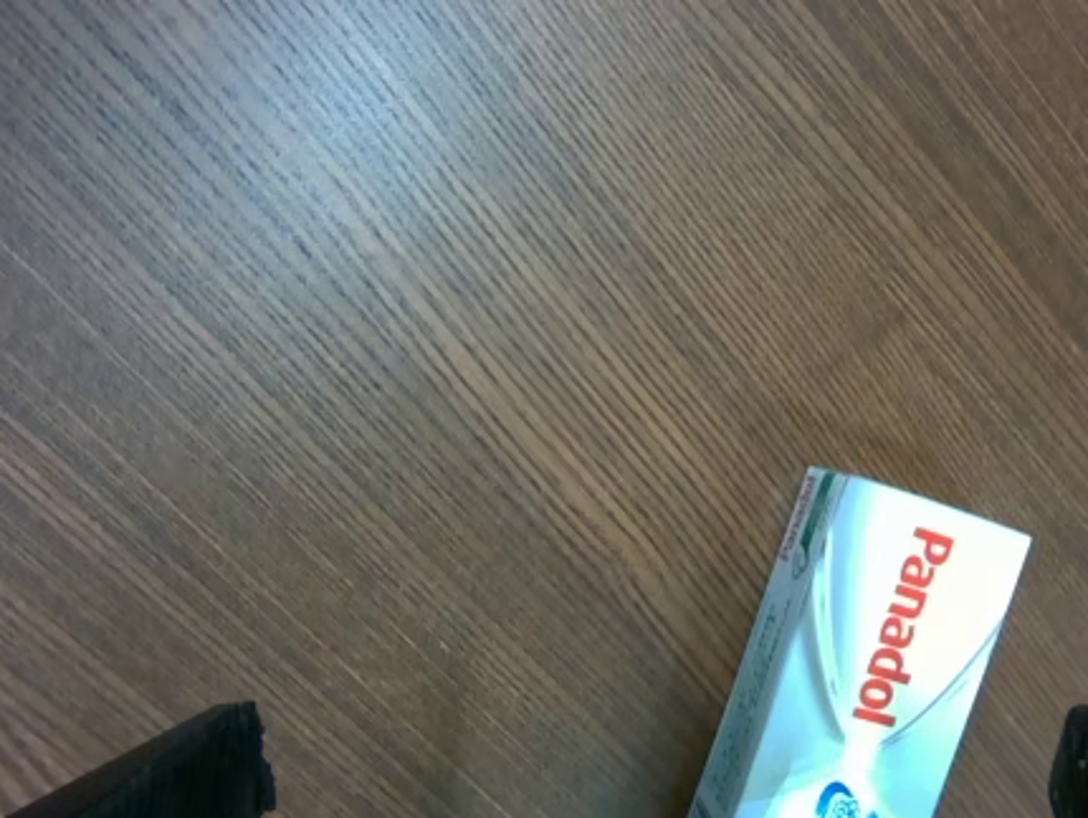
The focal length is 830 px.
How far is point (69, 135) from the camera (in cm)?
17.4
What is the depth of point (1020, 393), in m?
0.219
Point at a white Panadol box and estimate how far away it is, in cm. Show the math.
Position in the image: (896, 568)
Edge pixels: (737, 681), (952, 756)
Size in the image = sqrt((952 - 737)^2 + (756 - 681)^2) = 228 px
Physical size: about 5.4 cm
Depth = focal length * physical size / size in the image = 830 * 5.4 / 228 = 19.7 cm
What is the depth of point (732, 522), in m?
0.207
